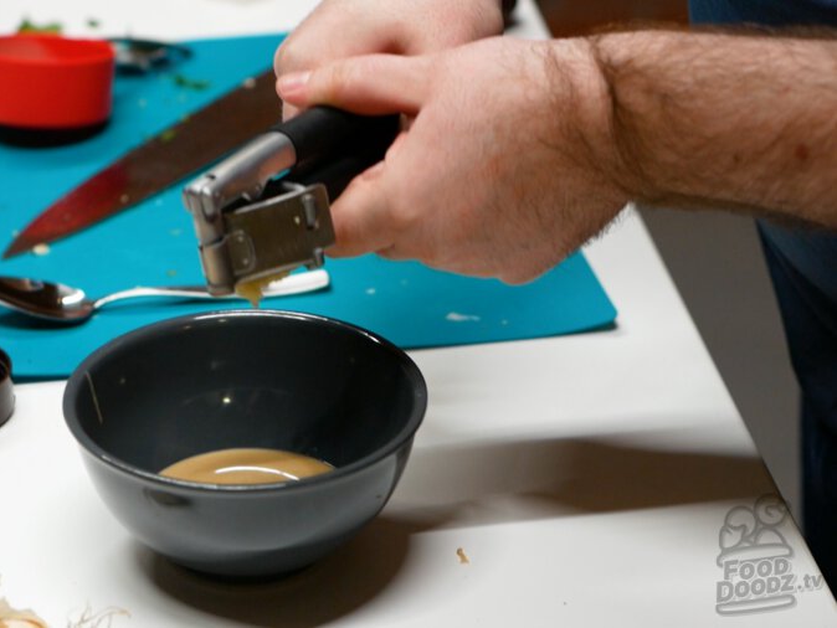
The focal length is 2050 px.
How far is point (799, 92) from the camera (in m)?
0.741
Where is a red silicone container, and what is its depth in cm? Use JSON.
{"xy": [42, 81], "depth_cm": 104.3}
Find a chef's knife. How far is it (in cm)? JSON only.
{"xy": [159, 163], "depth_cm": 102.4}
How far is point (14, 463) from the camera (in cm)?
81.0
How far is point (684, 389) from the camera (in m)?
0.858
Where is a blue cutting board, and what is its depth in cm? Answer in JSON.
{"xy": [175, 243], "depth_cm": 96.3}
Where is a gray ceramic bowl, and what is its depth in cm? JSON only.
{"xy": [246, 410], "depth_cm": 80.4}
